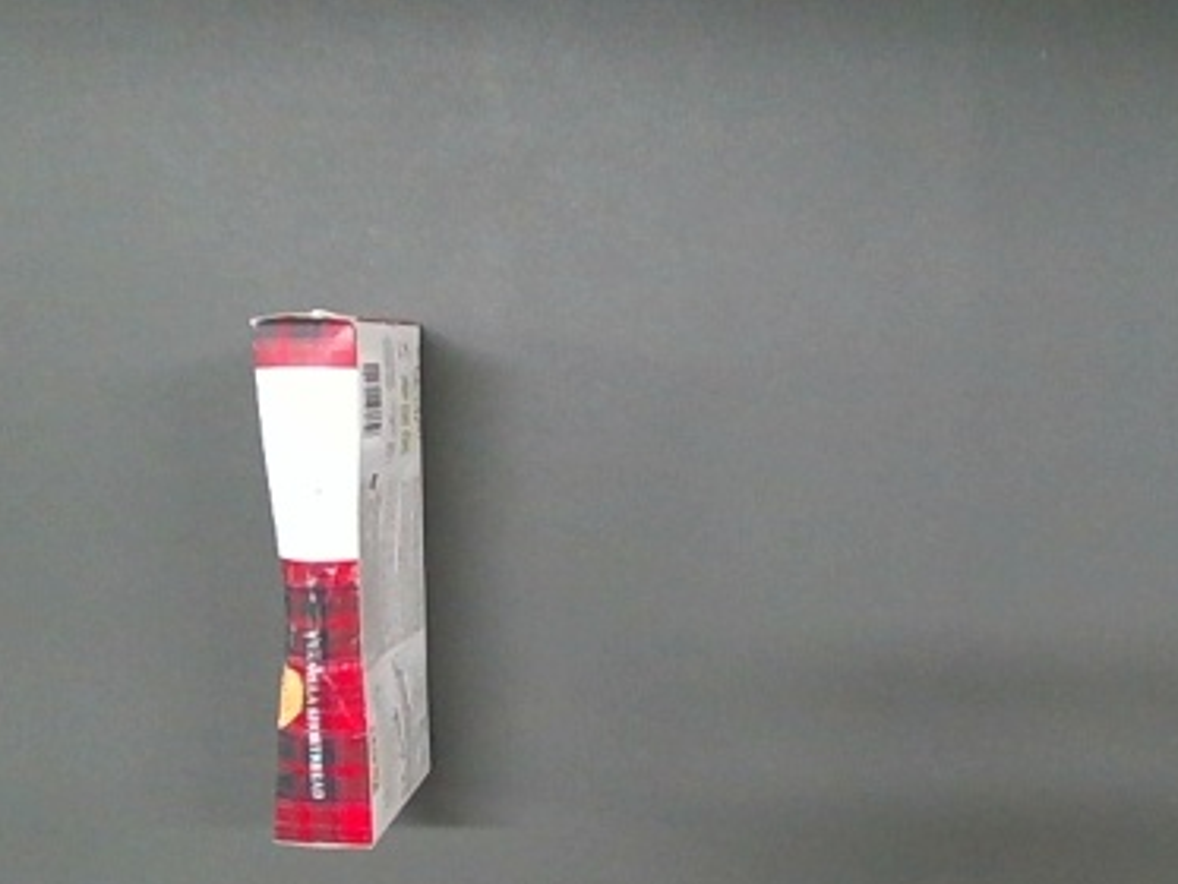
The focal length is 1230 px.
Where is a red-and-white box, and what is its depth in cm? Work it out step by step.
Pixel: (339, 573)
Edges: (335, 313), (349, 847)
Size in pixels = sqrt((349 - 335)^2 + (847 - 313)^2) = 534 px
Actual size ≈ 20.8 cm
Distance from the camera = focal length * actual size / size in pixels = 1230 * 20.8 / 534 = 47.9 cm
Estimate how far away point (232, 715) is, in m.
0.563
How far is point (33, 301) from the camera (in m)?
0.521
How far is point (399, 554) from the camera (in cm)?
50.1
